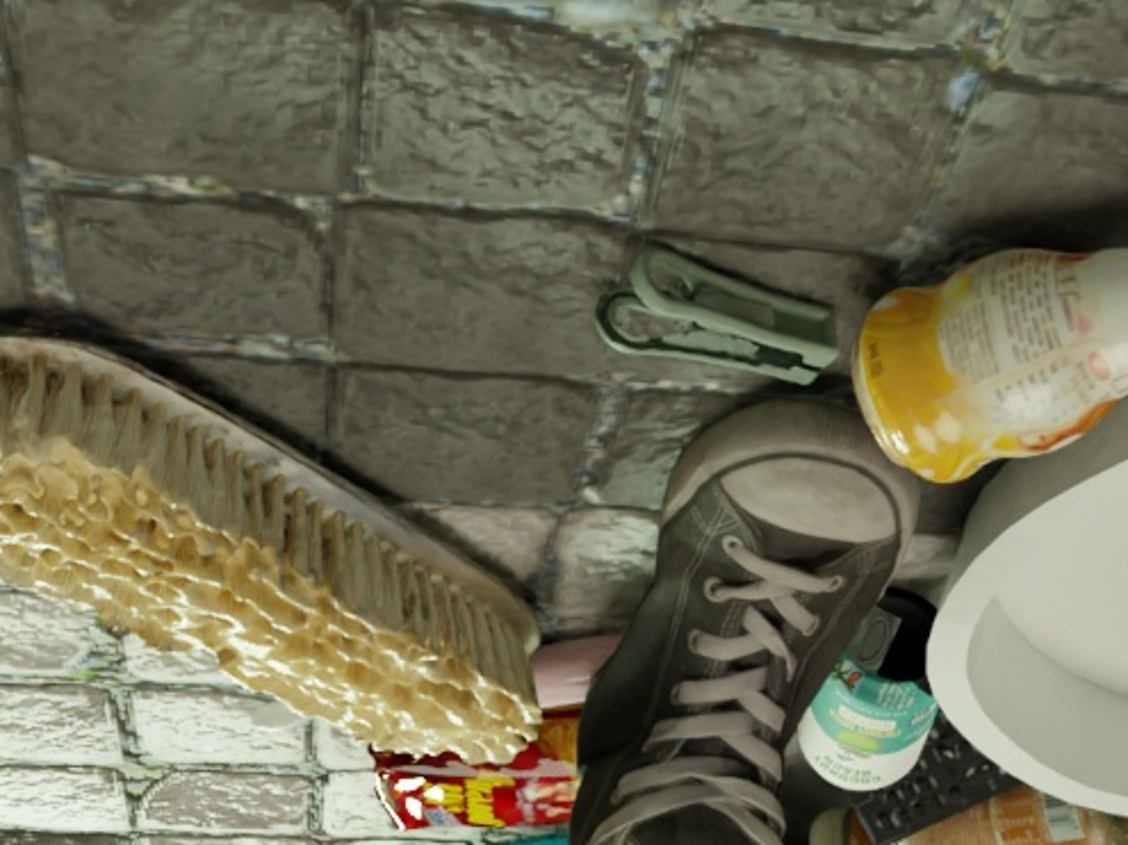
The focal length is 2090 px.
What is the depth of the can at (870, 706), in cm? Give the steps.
Edges: (927, 606), (825, 783)
Real size ≈ 8.4 cm
Apparent size = √((927 − 825)² + (783 − 606)²) = 204 px
Depth = focal length × real size ÷ apparent size = 2090 × 8.4 ÷ 204 = 86.1 cm
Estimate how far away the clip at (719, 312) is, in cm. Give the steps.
Edges: (595, 306), (842, 351)
Real size ≈ 7.8 cm
Apparent size = √((842 − 595)² + (351 − 306)²) = 251 px
Depth = focal length × real size ÷ apparent size = 2090 × 7.8 ÷ 251 = 64.9 cm
